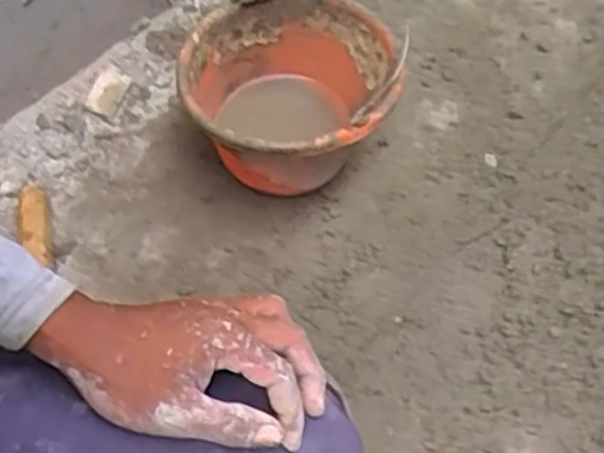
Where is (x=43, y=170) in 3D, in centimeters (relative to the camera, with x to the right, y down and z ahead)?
(-30.7, -6.7, 94.1)

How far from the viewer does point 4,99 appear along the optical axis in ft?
2.934

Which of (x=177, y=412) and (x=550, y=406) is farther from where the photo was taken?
(x=550, y=406)

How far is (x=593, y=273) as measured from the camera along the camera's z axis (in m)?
0.934

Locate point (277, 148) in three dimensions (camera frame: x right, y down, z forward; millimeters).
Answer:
(-25, -79, 793)

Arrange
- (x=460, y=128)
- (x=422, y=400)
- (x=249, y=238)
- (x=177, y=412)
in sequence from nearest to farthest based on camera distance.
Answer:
(x=177, y=412) → (x=422, y=400) → (x=249, y=238) → (x=460, y=128)

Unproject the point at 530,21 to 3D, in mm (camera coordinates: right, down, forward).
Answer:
(335, -300, 1143)

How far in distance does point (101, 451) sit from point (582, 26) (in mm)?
969

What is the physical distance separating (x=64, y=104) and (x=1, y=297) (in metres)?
0.568

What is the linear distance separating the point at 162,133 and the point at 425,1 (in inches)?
16.75

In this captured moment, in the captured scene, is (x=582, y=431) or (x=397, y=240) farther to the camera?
(x=397, y=240)

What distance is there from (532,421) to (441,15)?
575mm

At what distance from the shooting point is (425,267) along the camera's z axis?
0.931 meters

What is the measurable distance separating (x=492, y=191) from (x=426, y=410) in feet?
0.976

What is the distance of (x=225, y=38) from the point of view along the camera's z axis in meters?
0.914

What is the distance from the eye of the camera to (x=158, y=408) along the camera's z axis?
17.62 inches

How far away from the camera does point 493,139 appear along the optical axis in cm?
103.5

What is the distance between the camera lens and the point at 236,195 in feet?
3.157

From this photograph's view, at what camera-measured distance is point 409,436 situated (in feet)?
2.724

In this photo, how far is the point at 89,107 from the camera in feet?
3.209

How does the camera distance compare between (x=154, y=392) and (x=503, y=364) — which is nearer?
(x=154, y=392)

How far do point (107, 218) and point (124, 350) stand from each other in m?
0.500

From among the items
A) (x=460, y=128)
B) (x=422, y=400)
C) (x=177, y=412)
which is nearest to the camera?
(x=177, y=412)
